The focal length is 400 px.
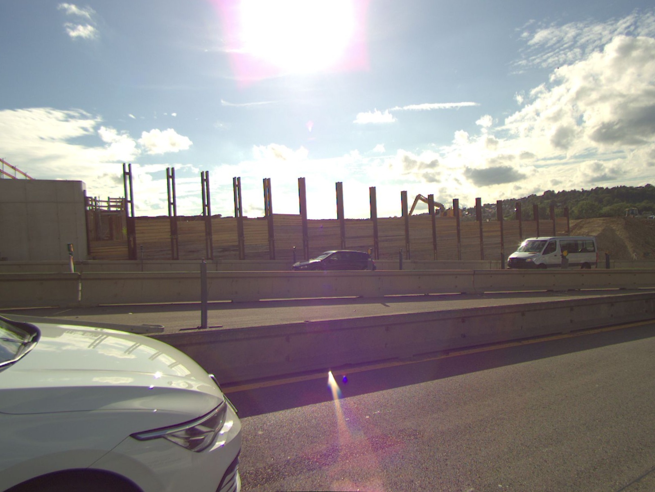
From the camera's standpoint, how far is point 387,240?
31157 mm

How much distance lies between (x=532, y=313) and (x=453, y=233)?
1142 inches

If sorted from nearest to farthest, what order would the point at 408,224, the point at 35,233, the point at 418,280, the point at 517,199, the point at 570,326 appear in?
the point at 570,326
the point at 418,280
the point at 35,233
the point at 408,224
the point at 517,199

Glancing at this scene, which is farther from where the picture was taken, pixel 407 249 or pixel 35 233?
pixel 407 249

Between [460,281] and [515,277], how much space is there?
2439mm

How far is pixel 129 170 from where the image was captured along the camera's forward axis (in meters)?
21.5

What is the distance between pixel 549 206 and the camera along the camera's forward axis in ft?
144

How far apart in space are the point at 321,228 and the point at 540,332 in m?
21.1

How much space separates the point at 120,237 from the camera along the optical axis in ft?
70.4

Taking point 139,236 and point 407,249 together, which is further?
point 407,249

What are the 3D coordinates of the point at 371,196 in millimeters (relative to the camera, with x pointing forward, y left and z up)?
(30343, -3291, 3602)

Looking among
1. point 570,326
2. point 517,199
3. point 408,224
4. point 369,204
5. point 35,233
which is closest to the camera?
point 570,326

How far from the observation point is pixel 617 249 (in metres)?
39.8

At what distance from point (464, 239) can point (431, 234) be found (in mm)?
4117

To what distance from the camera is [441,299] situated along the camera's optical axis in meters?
11.5

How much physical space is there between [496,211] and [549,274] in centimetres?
2486

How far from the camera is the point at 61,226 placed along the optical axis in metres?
20.3

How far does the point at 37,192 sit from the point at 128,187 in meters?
4.11

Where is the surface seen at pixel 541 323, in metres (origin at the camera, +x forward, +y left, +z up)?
(7.43, -3.93, -1.37)

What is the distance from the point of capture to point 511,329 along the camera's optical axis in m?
6.94

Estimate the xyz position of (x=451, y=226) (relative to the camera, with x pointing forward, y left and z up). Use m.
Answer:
(35.11, -10.73, 1.58)

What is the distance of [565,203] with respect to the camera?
4542 cm

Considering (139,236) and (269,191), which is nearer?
(139,236)
